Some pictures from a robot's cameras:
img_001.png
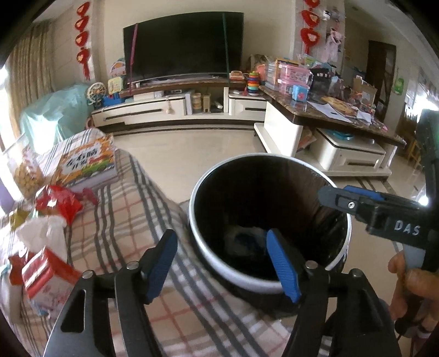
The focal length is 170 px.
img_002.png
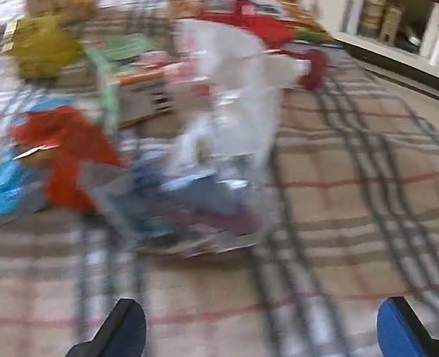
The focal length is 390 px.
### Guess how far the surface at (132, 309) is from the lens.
4.1 inches

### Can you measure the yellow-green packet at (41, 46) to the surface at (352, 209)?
10.8 inches

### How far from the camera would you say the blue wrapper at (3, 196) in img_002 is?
7.5 inches

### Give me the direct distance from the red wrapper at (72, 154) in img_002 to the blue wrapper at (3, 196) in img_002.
2.0 inches

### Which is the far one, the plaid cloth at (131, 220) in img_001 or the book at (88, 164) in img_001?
The book

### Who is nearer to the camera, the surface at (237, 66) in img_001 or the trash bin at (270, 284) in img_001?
The trash bin at (270, 284) in img_001

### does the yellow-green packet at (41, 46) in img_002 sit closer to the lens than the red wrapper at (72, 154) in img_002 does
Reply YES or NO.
NO

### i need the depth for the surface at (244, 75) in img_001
53.2 inches

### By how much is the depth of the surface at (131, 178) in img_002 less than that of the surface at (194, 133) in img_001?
52.0 inches

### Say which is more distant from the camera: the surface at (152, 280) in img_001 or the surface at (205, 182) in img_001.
The surface at (205, 182) in img_001

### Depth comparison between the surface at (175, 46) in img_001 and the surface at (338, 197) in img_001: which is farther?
The surface at (175, 46) in img_001

